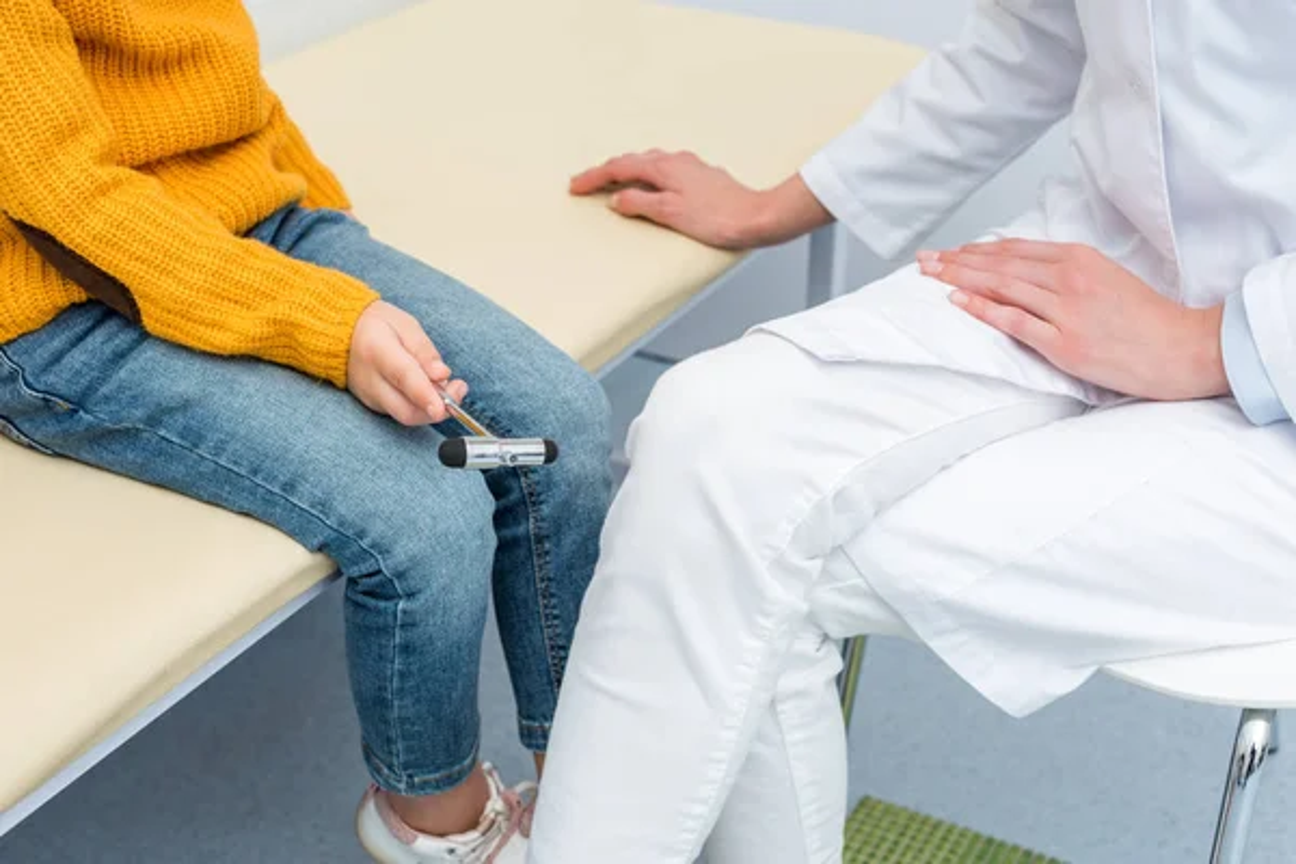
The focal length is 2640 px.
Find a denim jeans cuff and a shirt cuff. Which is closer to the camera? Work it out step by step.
Denim jeans cuff: pixel (420, 778), depth ~ 199.4 cm
Shirt cuff: pixel (1247, 368), depth ~ 179.9 cm
Depths: 179.9 < 199.4
Closer: shirt cuff
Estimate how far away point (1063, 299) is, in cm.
186.2
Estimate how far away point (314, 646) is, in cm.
256.7
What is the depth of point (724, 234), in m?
2.264
